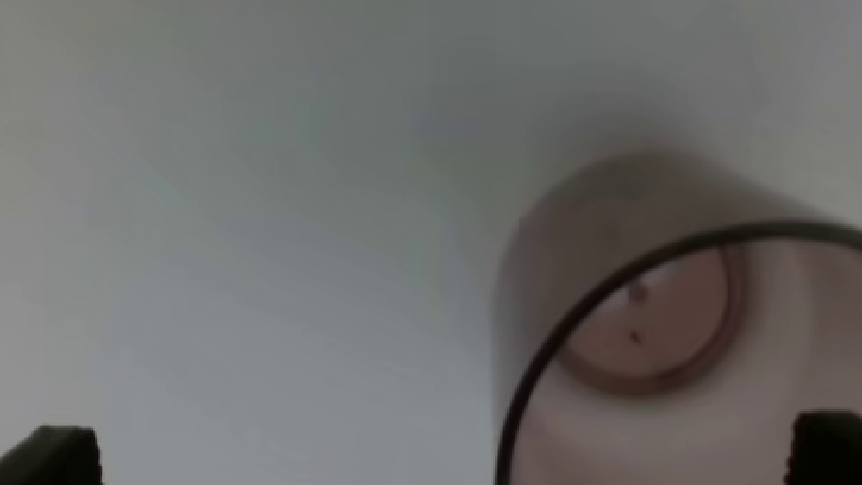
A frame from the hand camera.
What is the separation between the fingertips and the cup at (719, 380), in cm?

11.8

